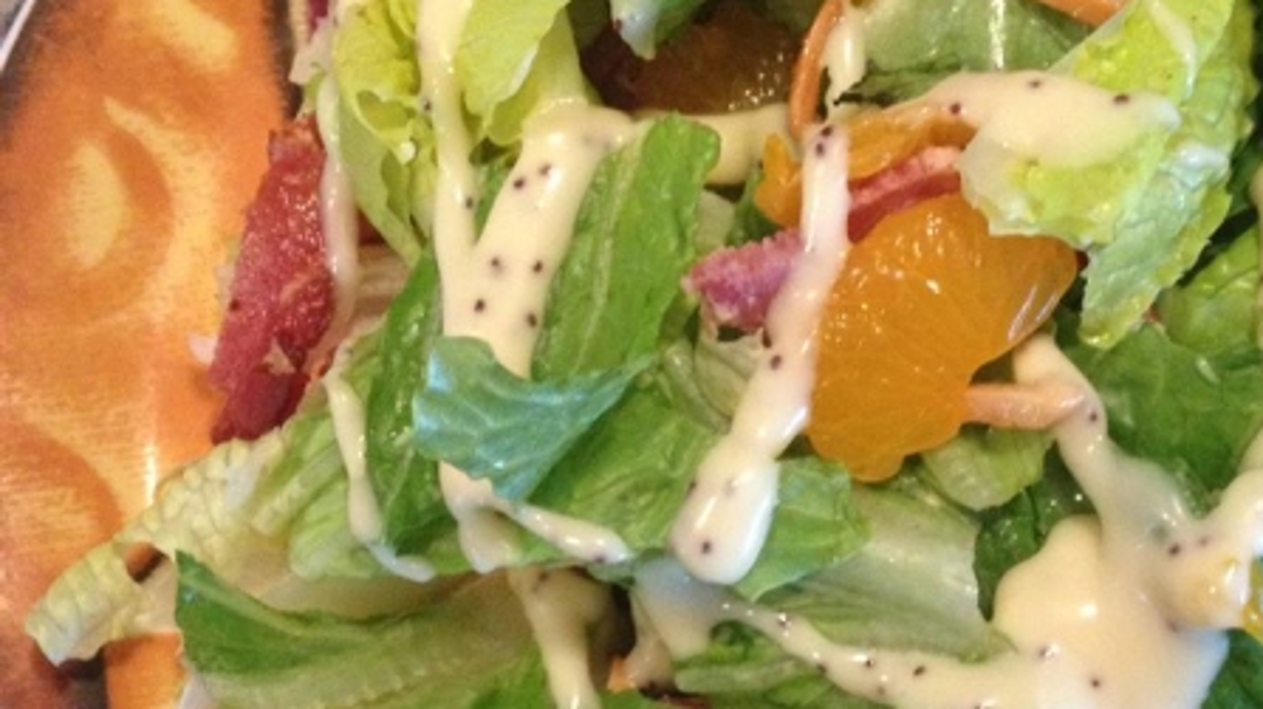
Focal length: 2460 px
Tell me how far into the scene the bacon piece at pixel <275, 292> sits, measured from the camera. Answer in metres.
0.291 metres

Estimate depth: pixel <1185, 569>. Answer in metres.
0.264 metres

What is the distance between the bacon piece at pixel <275, 292> and pixel <1185, 569>, measured point to point? Answer in metres.
0.112 metres

What is the depth value of pixel <704, 391>? Answer in metres.
0.273 metres

For the log: distance between pixel <880, 546> and pixel <1089, 371>? Answer in metres.
0.031 metres

